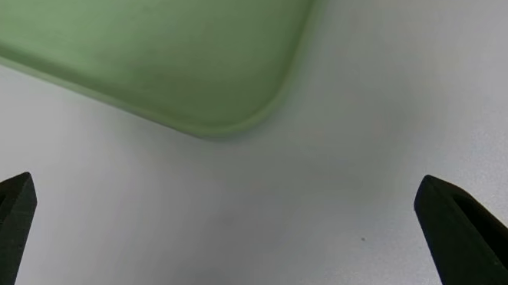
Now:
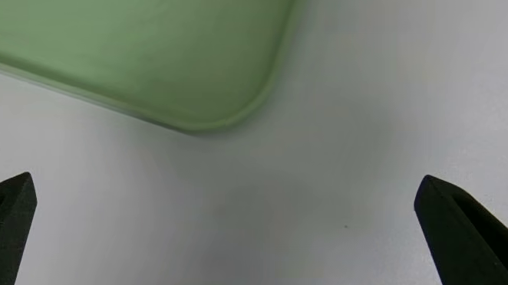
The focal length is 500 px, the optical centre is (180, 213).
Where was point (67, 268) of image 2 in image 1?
[67, 270]
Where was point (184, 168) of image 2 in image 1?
[190, 170]
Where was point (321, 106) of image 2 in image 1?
[339, 110]
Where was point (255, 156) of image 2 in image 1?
[267, 161]
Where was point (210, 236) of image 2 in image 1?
[217, 243]
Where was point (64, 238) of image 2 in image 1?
[63, 239]
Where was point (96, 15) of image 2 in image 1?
[96, 1]
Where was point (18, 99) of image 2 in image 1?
[12, 90]
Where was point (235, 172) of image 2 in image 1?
[245, 177]
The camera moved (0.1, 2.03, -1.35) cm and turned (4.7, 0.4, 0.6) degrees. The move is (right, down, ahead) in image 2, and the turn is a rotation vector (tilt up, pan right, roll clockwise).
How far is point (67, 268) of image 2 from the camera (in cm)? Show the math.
Match in image 1: (67, 270)
Lens distortion: small
With the camera's turn undone = (67, 270) rotated by (-4.7, -0.4, -0.6) degrees = (63, 313)
Parallax in y = 313 − 268 = 45 px
Pixels from centre = 313 − 213 = 100 px
Depth = (focal length × move down − pixels from centre × move ahead) ÷ parallax = (500 × 2.03 − 100 × (-1.35)) ÷ 45 = (1015 − (-135)) ÷ 45 = 1150 ÷ 45 = 25.6 cm
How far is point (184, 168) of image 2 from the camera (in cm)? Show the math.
Match in image 1: (190, 170)
Lens distortion: small
With the camera's turn undone = (190, 170) rotated by (-4.7, -0.4, -0.6) degrees = (186, 211)
Parallax in y = 211 − 168 = 43 px
Pixels from centre = 211 − 213 = -2 px
Depth = (focal length × move down − pixels from centre × move ahead) ÷ parallax = (500 × 2.03 − (-2) × (-1.35)) ÷ 43 = (1015 − 2.7) ÷ 43 = 1012.3 ÷ 43 = 23.5 cm
